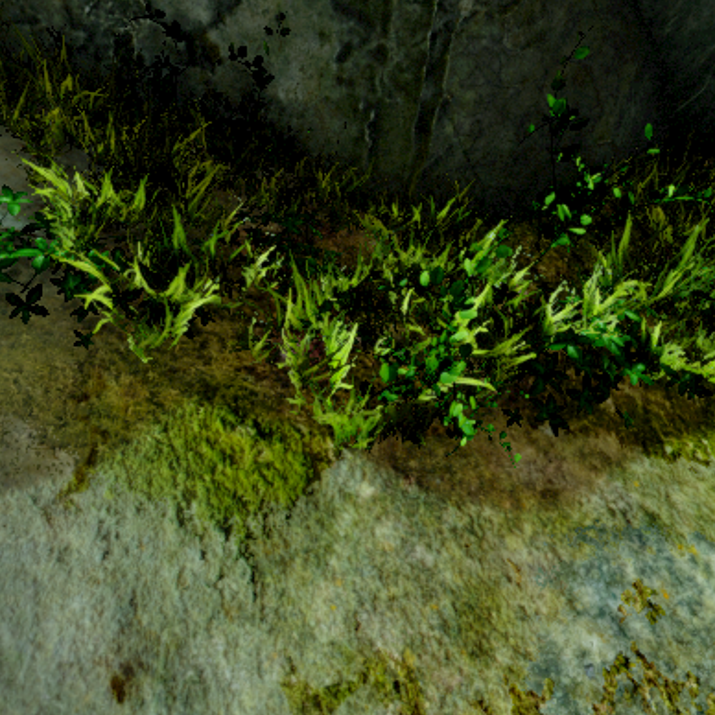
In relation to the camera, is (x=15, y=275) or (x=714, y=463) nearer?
(x=15, y=275)

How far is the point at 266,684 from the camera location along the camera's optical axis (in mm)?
2227

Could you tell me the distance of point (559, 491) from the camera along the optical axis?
2.82m

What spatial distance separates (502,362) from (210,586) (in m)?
1.68

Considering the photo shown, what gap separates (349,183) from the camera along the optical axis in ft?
12.4

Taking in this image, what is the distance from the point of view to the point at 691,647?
2.53 metres

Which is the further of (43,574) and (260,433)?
(260,433)

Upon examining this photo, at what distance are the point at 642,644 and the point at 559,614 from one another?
0.33m

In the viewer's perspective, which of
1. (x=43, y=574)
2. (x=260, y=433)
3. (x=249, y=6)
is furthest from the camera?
(x=249, y=6)

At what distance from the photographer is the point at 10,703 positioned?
2042 mm

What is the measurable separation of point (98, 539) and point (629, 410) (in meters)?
2.54

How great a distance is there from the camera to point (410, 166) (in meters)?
3.67

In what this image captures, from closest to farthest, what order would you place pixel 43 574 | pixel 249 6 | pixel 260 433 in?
1. pixel 43 574
2. pixel 260 433
3. pixel 249 6

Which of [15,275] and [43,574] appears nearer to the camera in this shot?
[43,574]

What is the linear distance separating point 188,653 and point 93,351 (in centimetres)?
131

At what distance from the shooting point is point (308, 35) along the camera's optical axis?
3.51 m

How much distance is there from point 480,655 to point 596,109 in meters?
3.54

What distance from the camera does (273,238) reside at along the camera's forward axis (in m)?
3.36

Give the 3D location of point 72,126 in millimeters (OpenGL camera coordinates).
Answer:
(-1673, 1368, -3279)

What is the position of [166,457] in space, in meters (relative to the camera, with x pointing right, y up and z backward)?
(-0.80, -0.40, -2.55)

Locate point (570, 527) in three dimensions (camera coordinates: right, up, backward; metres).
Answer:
(0.93, -0.72, -2.73)

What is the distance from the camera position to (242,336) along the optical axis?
2857 millimetres

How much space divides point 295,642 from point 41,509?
1.08m
